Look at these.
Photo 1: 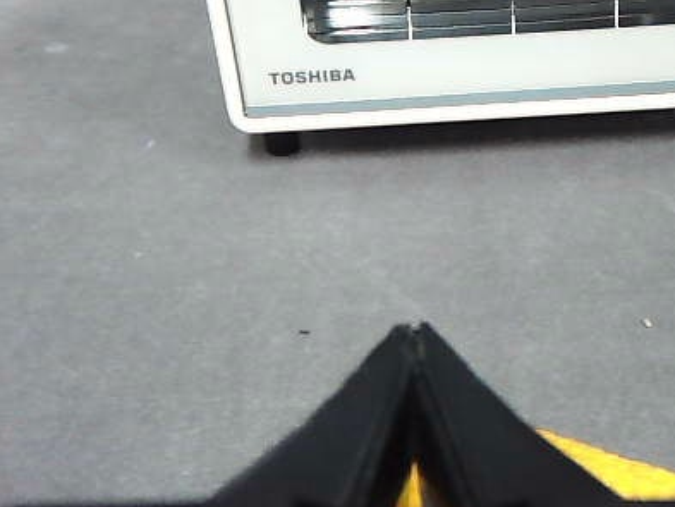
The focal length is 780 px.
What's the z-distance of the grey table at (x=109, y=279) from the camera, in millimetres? 350
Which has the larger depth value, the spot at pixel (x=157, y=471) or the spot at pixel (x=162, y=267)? spot at pixel (x=162, y=267)
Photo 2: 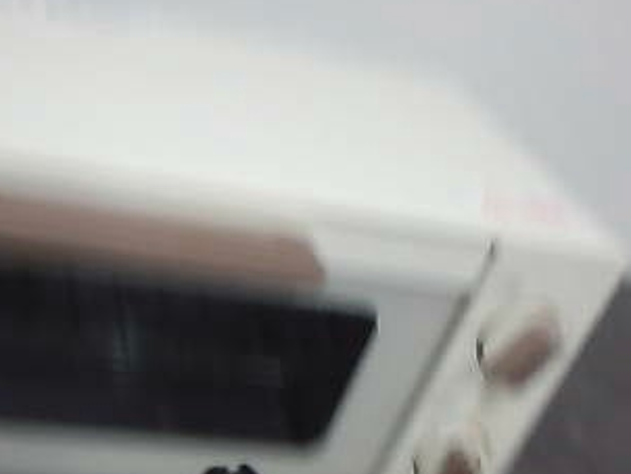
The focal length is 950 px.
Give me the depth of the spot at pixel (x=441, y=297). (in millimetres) 402
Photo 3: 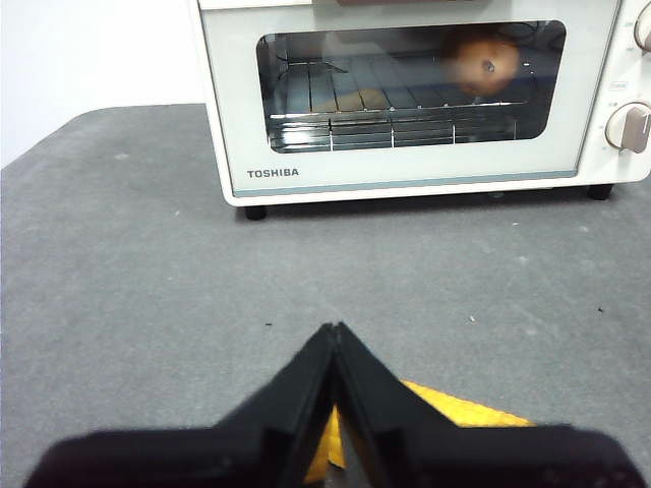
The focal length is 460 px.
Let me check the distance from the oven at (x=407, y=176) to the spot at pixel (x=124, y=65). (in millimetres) 541
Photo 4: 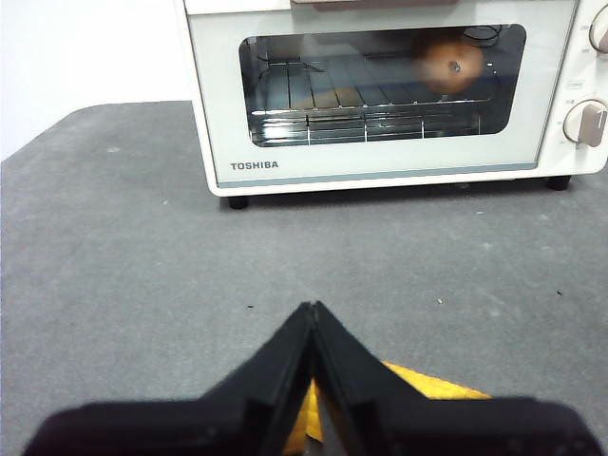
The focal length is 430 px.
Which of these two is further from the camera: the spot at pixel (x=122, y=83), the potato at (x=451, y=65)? spot at pixel (x=122, y=83)
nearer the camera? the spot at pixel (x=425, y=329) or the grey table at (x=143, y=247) spot at pixel (x=425, y=329)
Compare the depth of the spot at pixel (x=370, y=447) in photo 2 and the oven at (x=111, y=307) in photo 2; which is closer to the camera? oven at (x=111, y=307) in photo 2
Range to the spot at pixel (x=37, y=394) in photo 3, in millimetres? 264
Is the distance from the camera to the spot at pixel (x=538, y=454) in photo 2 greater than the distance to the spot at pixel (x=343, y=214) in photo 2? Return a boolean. True
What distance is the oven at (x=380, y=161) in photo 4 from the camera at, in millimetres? 386
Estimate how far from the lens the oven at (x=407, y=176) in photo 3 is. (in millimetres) 388
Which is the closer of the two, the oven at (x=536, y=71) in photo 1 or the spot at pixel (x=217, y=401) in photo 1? spot at pixel (x=217, y=401) in photo 1
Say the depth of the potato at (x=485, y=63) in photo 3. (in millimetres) 341
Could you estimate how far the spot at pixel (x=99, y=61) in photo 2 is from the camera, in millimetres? 416
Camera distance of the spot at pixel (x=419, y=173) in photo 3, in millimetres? 387
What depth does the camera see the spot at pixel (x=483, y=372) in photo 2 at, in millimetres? 428
